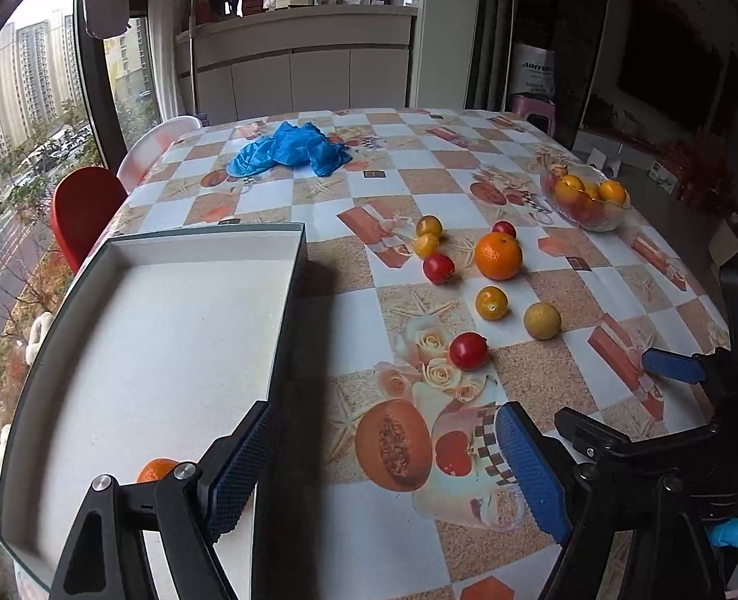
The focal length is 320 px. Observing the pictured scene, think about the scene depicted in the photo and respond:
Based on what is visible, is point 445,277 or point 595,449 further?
point 445,277

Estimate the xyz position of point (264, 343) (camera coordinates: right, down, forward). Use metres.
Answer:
(-0.069, 0.028, 0.204)

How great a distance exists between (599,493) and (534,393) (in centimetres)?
13.7

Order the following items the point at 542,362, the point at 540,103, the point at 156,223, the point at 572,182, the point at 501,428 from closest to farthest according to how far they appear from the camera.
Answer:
the point at 501,428 < the point at 542,362 < the point at 572,182 < the point at 156,223 < the point at 540,103

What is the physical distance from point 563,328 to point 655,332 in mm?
117

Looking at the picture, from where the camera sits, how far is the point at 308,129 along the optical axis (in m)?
0.40

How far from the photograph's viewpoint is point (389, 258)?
0.26 metres

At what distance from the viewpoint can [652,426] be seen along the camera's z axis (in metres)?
0.15

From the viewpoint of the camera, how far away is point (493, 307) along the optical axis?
8.25 inches

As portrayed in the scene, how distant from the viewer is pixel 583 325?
0.22 m

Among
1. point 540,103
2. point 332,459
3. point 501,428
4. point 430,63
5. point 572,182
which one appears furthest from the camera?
point 540,103

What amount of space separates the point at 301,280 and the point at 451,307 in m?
0.11

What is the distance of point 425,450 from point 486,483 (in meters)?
0.04

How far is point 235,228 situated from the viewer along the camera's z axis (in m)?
0.24

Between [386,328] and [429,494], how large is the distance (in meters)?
0.11

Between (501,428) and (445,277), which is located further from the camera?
(445,277)

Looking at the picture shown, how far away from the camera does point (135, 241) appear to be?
24.1 cm

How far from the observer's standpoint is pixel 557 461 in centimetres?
7.0

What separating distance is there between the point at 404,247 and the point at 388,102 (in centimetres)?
153.6

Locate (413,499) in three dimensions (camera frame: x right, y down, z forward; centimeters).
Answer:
(2.2, 10.2, 14.2)

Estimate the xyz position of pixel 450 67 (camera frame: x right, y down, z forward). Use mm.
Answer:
(373, -1133, 1227)

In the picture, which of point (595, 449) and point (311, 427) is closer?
point (595, 449)

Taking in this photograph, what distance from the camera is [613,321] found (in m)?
0.22
